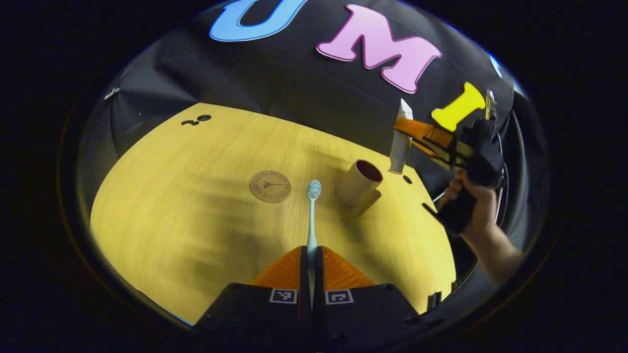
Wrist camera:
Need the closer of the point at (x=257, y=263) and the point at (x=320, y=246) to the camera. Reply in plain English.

Going with the point at (x=320, y=246).

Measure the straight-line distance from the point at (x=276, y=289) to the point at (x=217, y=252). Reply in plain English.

roughly 18.2 cm

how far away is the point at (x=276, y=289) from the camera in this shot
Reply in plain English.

That's 6.5 cm.

